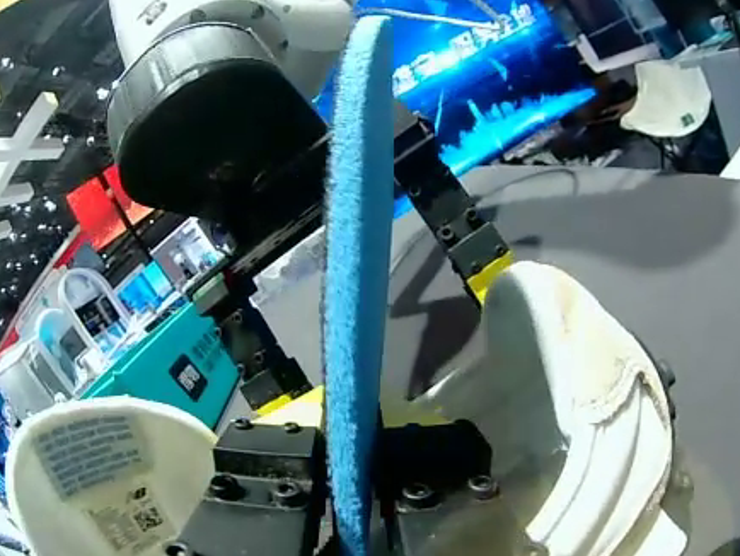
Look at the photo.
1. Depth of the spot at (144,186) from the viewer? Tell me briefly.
Somewhere near 0.10 m.
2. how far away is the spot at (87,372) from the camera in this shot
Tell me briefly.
3.99 m or so.
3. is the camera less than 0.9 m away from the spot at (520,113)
no
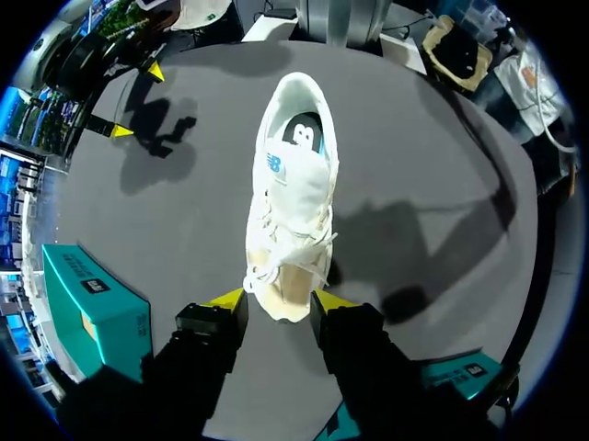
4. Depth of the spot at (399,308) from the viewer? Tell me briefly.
Somewhere near 0.24 m.
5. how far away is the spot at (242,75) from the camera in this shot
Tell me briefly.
0.30 m or so.
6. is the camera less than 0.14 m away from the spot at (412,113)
no
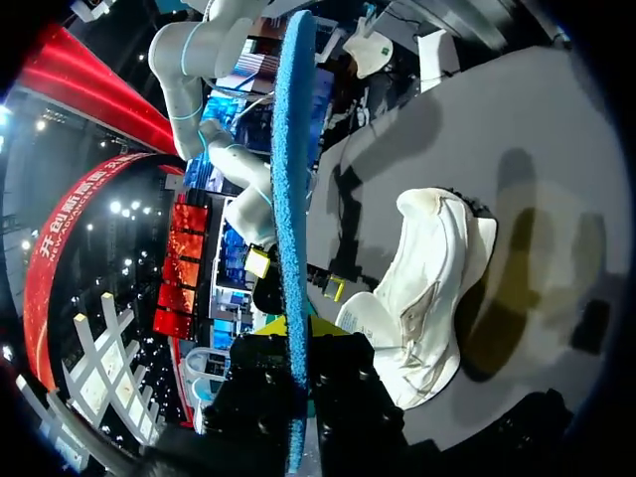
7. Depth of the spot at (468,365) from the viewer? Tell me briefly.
Somewhere near 0.16 m.
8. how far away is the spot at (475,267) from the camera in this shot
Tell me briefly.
0.19 m or so.
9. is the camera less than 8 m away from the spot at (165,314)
yes
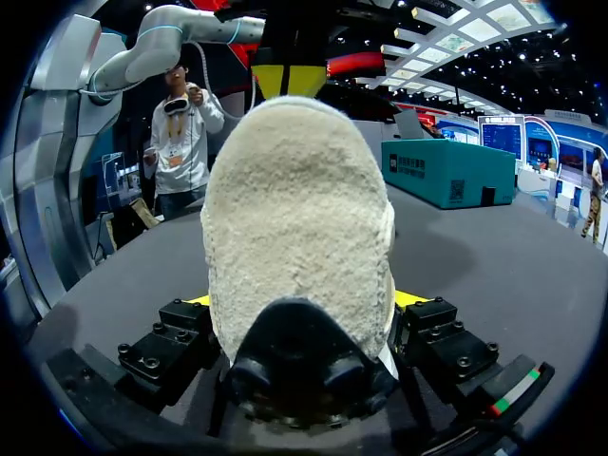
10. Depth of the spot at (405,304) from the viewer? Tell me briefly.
Somewhere near 0.08 m.
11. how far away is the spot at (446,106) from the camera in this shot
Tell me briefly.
4.18 m or so.
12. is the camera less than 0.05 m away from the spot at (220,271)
no
